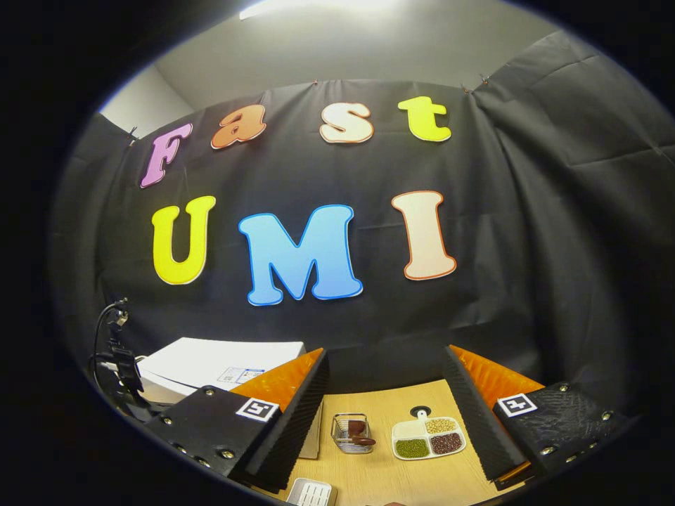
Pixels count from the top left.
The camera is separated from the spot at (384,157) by 674 millimeters.
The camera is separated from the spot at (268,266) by 656 millimeters.
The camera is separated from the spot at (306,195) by 666 millimeters.
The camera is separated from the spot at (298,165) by 671 millimeters.
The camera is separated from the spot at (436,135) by 667 millimeters.
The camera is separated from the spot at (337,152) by 676 millimeters.
